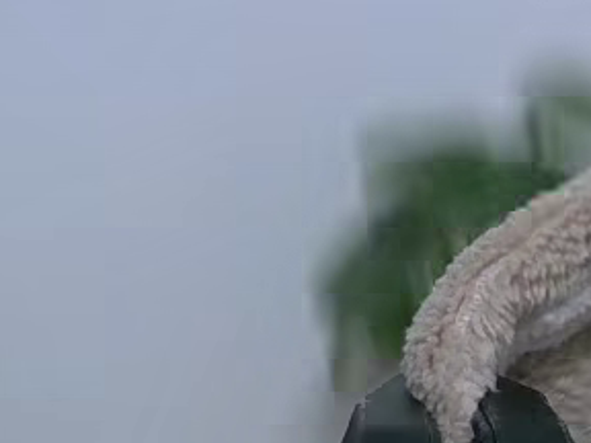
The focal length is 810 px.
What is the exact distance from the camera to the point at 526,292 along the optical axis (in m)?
0.081

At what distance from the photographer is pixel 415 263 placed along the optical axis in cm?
35.7

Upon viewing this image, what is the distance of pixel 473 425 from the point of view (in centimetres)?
7.7

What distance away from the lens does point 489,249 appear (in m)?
0.084

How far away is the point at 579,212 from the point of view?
0.269ft
